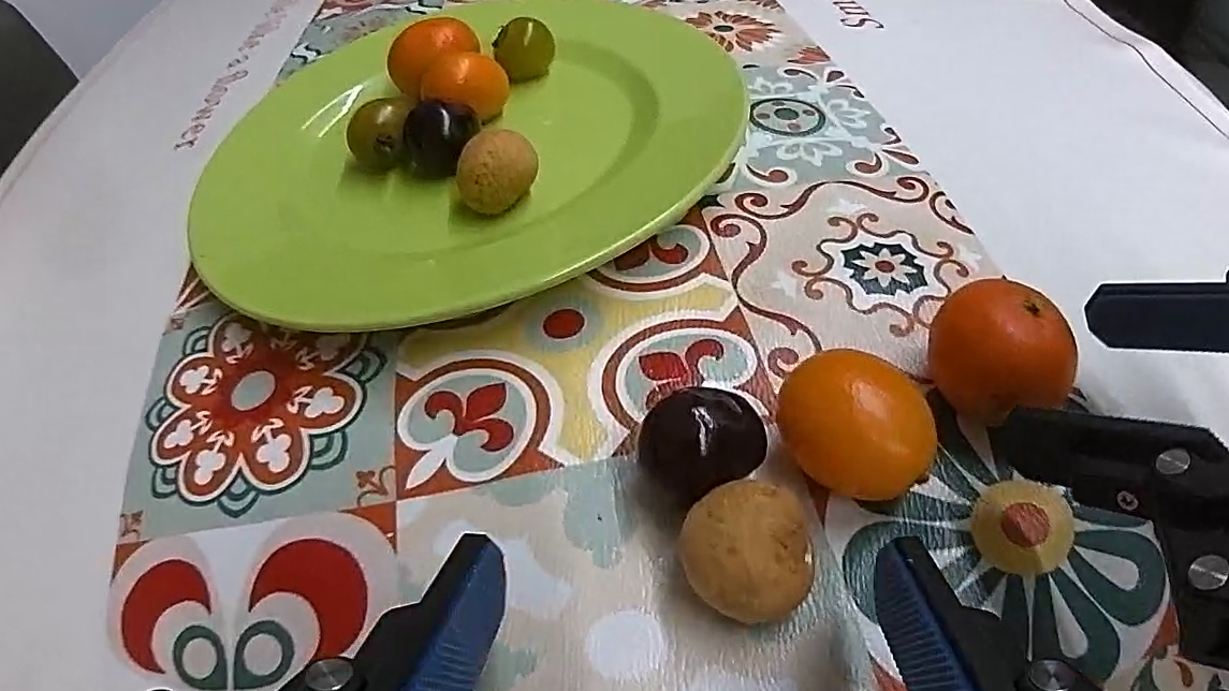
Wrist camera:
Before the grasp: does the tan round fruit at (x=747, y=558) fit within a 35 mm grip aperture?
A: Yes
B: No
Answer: A
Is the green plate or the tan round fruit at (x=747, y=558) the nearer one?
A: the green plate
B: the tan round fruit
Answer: B
